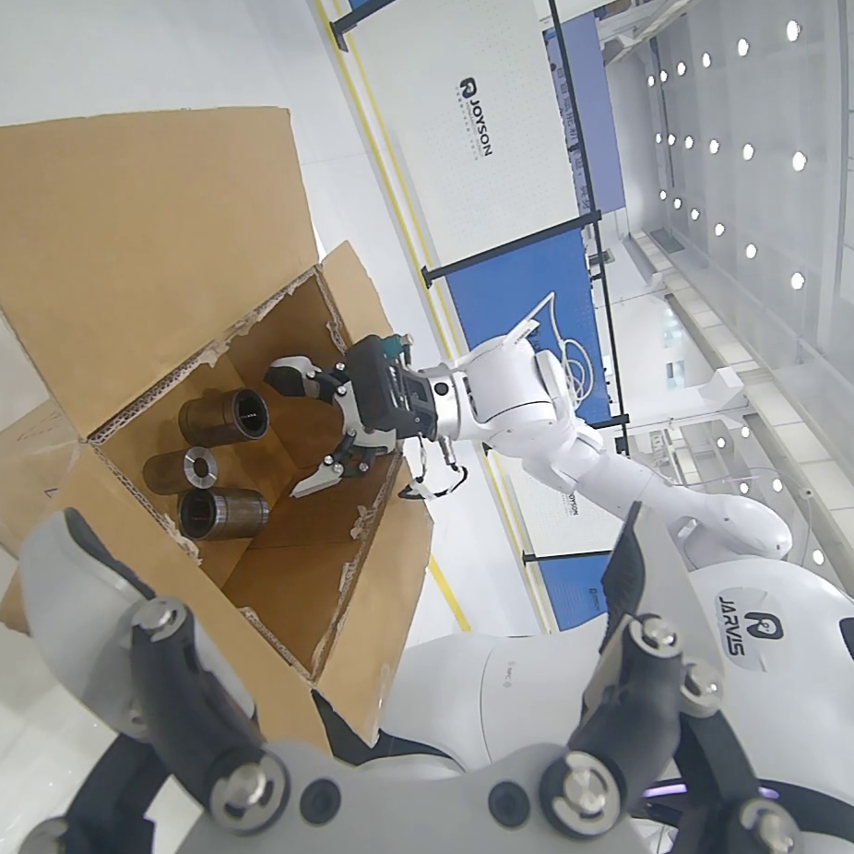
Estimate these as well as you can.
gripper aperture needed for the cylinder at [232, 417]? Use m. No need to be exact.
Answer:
0.05 meters.
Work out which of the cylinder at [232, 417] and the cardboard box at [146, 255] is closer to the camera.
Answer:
The cardboard box.
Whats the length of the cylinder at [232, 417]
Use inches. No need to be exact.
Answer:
3 inches.
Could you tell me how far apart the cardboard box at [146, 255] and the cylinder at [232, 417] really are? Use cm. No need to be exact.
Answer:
20 centimeters.
